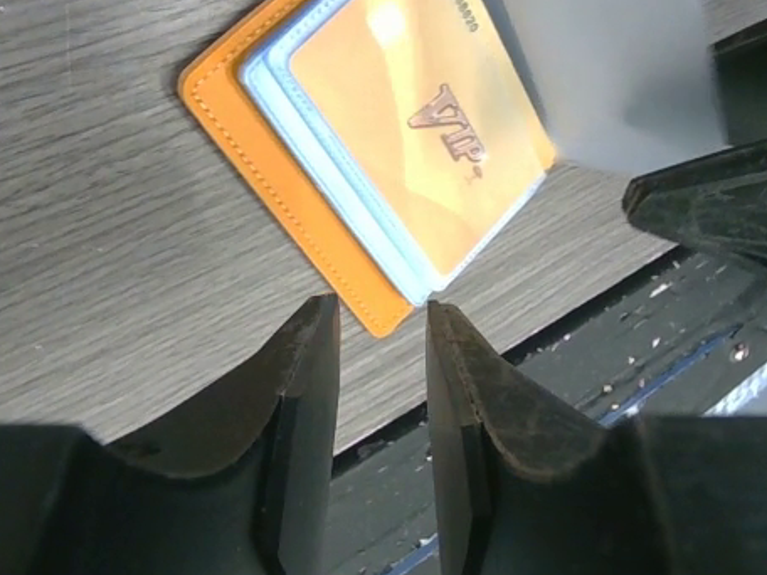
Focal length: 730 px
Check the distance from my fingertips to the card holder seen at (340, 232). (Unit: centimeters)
5.2 cm
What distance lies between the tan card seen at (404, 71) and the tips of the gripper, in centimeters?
6.9 cm
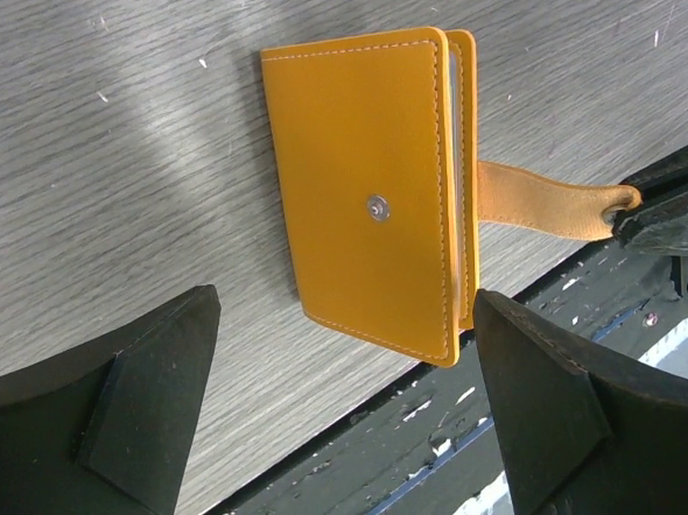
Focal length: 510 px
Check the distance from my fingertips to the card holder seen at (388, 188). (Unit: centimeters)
3.7 cm
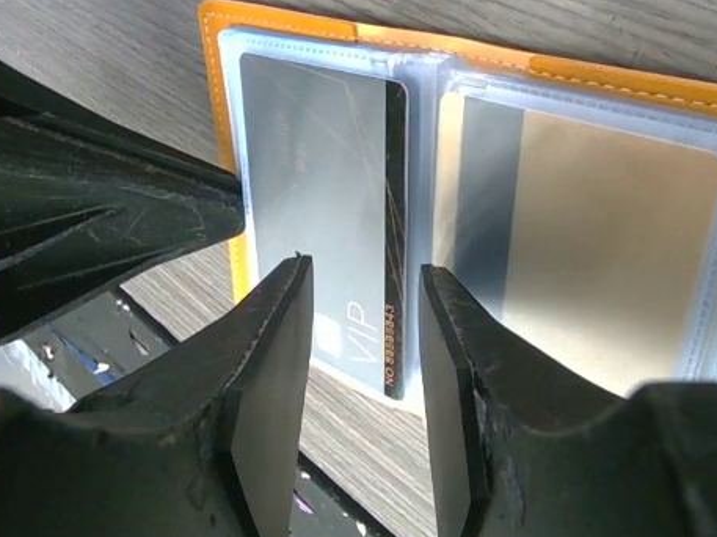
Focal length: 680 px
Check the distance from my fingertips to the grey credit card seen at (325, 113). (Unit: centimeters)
4.0 cm
